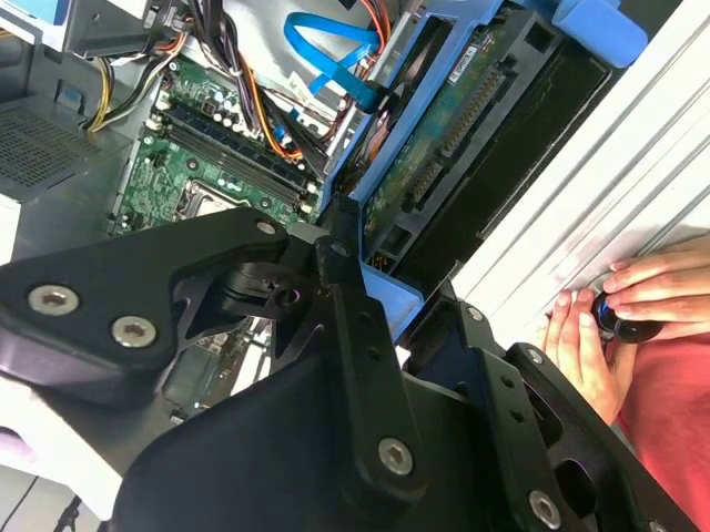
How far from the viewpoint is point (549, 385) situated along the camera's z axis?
112 mm

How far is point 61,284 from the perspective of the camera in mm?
69

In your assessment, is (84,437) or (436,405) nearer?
(84,437)

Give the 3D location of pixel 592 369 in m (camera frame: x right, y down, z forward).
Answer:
(0.247, 0.110, 0.450)

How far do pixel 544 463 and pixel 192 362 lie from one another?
42.0cm

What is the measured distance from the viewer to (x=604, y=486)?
9.1cm

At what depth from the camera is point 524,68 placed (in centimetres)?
10.0

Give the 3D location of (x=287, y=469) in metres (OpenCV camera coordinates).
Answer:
(-0.010, 0.030, 0.064)

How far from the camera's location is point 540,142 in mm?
104

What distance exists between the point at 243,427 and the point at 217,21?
0.290m

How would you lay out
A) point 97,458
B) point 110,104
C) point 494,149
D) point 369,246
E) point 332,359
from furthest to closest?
1. point 110,104
2. point 369,246
3. point 494,149
4. point 332,359
5. point 97,458

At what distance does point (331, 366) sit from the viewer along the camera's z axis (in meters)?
0.082

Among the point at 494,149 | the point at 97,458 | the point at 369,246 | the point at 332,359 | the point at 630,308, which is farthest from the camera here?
the point at 630,308

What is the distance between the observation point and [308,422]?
0.073 meters

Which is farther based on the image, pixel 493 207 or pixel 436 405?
pixel 493 207

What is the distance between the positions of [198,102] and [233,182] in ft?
0.247

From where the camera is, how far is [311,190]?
39.6 centimetres

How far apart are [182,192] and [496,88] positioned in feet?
1.237

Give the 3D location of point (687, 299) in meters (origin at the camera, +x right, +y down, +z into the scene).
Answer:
(0.302, 0.034, 0.393)

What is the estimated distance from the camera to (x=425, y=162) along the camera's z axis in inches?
4.69

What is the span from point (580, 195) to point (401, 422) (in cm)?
42.3

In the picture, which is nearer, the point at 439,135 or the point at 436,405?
the point at 436,405

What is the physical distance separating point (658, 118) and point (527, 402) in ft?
1.337
